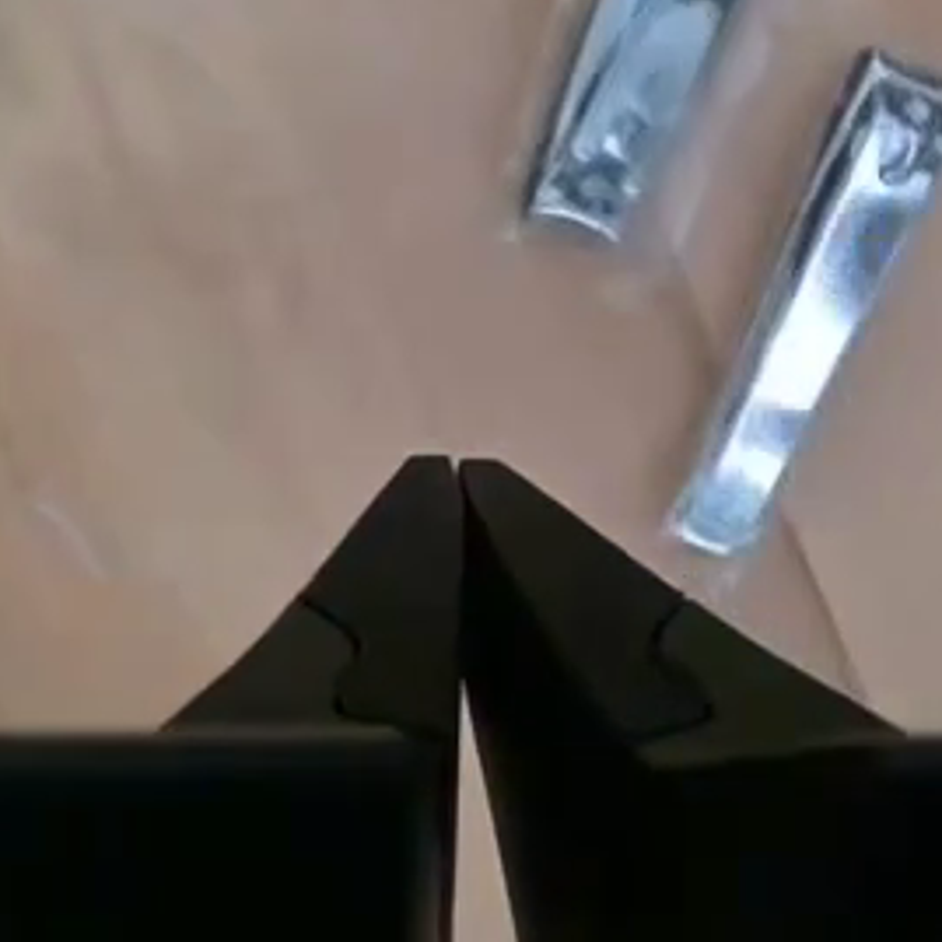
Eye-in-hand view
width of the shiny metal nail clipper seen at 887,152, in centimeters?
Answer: Just about 1.4 cm.
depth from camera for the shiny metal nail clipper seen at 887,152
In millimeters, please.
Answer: The shiny metal nail clipper seen at 887,152 sits about 167 mm away.
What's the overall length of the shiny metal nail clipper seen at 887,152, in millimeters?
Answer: It comes to about 79 mm.
